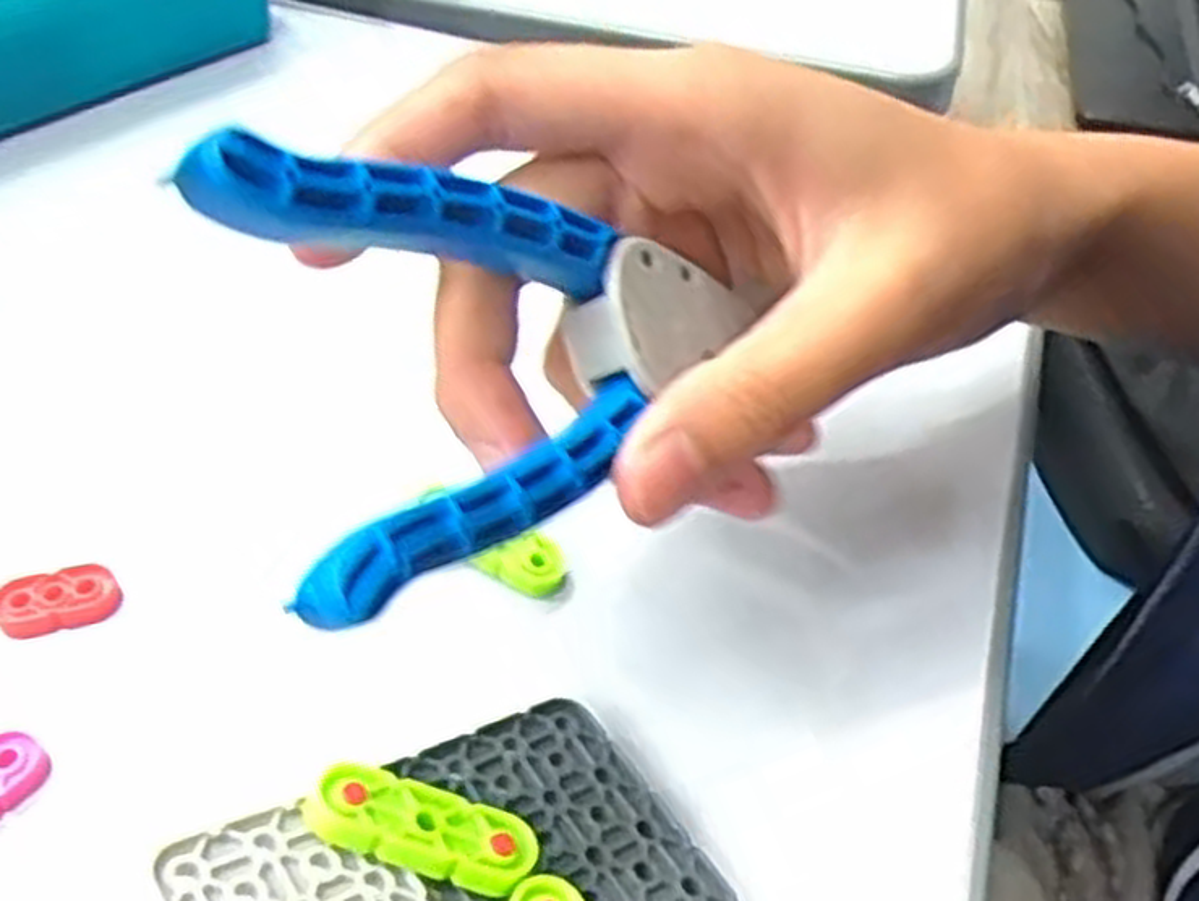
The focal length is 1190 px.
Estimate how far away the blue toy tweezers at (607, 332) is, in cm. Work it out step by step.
Opposite edges: (172, 173), (754, 313)
Physical span across the view: about 9.9 cm
Apparent span = sqrt((754 - 172)^2 + (313 - 173)^2) = 599 px
Distance = focal length * physical span / apparent span = 1190 * 9.9 / 599 = 19.7 cm
